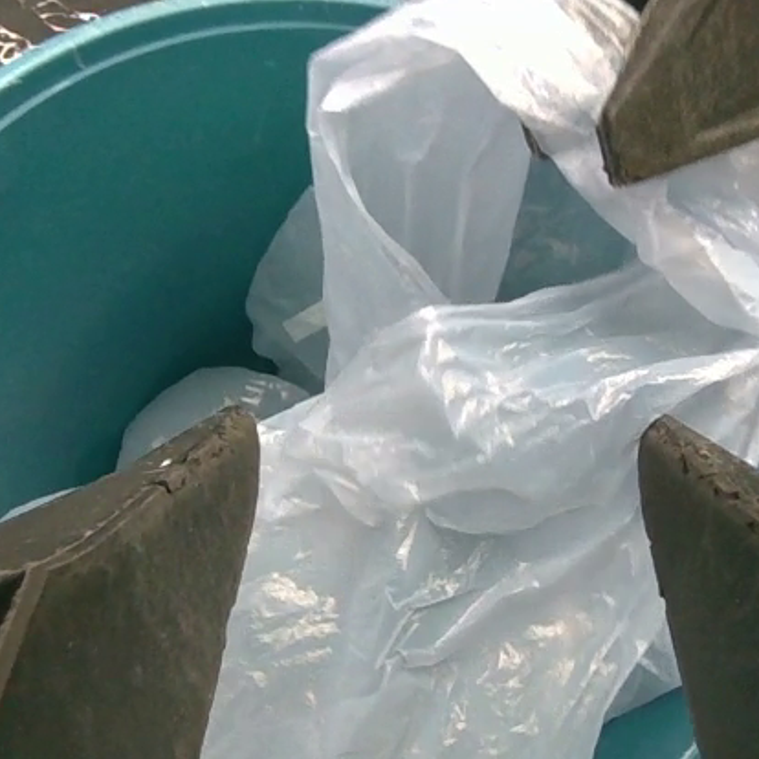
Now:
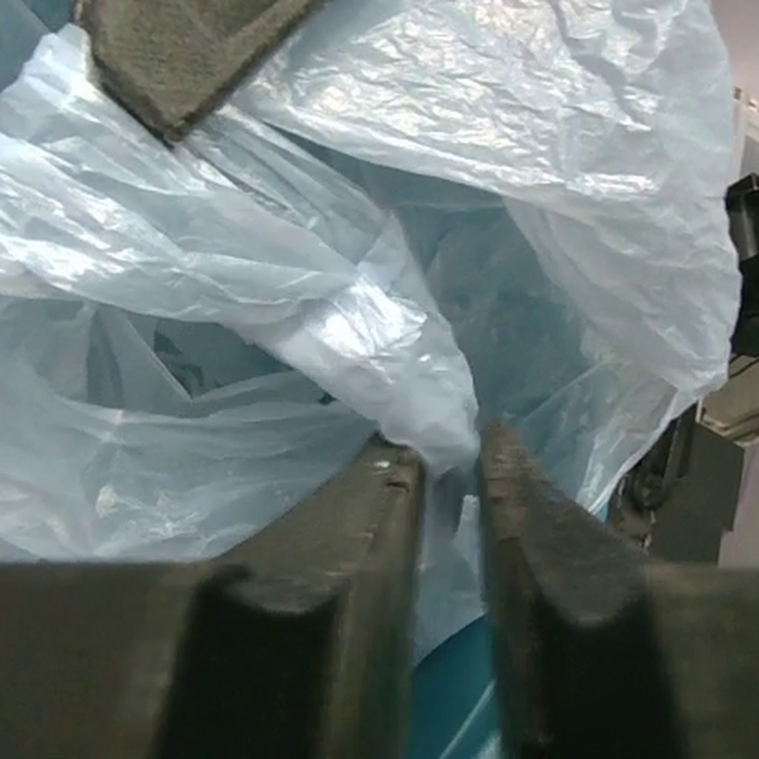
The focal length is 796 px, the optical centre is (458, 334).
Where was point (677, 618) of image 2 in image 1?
on the gripper
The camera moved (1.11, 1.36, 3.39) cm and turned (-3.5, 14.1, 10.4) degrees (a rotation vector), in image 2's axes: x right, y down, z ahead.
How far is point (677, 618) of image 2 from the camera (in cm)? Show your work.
Match in image 1: it moves with the camera, so can't triangulate
Depth by eye ≈ 3.2 cm
